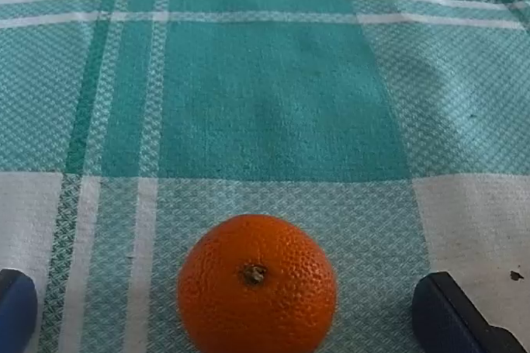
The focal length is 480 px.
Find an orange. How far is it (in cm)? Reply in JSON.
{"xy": [258, 302], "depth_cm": 8.9}
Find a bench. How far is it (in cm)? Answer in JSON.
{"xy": [265, 35], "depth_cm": 17.0}
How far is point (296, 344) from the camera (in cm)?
8.8
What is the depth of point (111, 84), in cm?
15.5
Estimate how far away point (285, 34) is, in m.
0.170
